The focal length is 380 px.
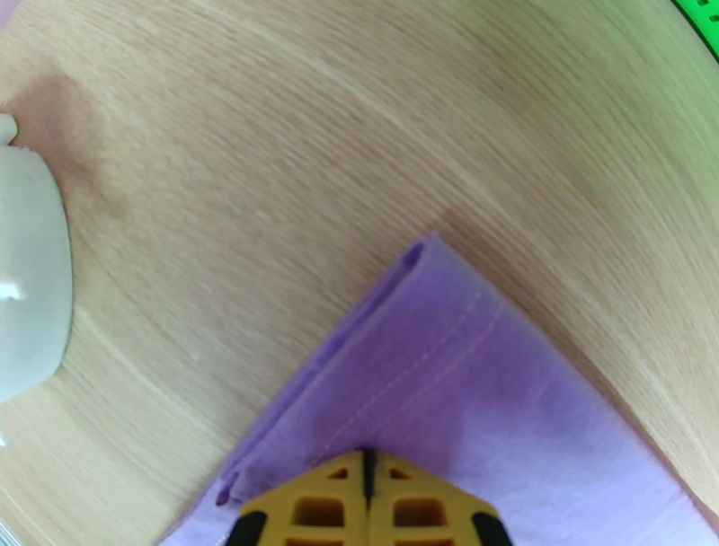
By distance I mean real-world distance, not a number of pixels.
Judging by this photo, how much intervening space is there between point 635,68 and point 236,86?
115mm

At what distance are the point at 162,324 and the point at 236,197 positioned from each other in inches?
1.54

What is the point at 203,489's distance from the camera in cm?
9.7

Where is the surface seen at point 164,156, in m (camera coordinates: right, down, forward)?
(-0.051, -0.031, 0.082)

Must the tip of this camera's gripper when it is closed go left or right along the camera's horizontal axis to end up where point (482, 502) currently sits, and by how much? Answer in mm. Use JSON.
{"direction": "right", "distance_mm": 22}

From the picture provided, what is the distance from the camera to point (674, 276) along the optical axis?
0.279ft

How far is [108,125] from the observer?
0.08 meters

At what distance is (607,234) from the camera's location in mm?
84

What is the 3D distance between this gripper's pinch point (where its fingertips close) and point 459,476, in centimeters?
2.5

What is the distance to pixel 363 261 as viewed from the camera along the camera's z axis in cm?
8.5

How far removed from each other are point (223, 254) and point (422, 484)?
0.228 ft

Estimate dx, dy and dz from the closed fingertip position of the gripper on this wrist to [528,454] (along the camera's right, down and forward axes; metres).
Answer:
(0.044, 0.001, 0.001)

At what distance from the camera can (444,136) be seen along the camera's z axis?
8.1 centimetres

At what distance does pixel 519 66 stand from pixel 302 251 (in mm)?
72

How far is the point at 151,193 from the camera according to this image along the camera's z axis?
83 millimetres

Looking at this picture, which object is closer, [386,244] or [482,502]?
[482,502]

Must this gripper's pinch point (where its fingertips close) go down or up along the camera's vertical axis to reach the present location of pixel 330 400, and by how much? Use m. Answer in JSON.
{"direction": "up", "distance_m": 0.019}

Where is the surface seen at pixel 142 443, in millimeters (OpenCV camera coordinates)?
(-70, 51, 94)

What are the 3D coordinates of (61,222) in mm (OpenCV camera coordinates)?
(-89, -17, 81)

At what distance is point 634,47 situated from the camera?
7.4 cm

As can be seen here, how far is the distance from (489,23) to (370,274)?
0.237 ft

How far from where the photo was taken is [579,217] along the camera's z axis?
0.08 meters

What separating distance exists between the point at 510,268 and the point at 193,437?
0.10 metres

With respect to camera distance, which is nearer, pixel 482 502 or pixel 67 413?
pixel 482 502
